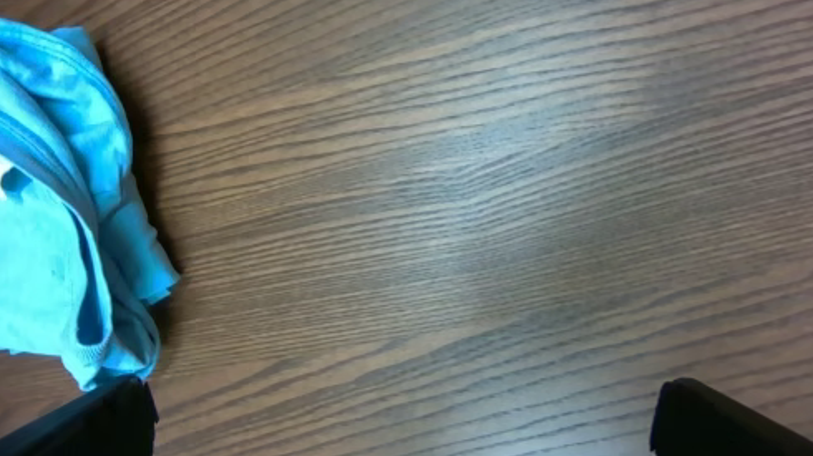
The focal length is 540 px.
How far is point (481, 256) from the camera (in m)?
0.311
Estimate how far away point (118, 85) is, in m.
0.362
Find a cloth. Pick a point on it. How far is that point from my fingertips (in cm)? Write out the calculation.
Where the fingertips would meet: at (402, 405), depth ≈ 9.5 cm
Cloth: at (45, 267), depth ≈ 30.7 cm
Forward = object depth - fingertip depth = 30.7 - 9.5 = 21.2 cm
Right of the fingertips ≈ -20.5 cm
Down from the fingertips ≈ -0.1 cm
Total distance = √(forward² + right² + down²) = √(21.2² + (-20.5)² + (-0.1)²) = 29.5 cm
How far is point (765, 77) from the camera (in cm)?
27.7
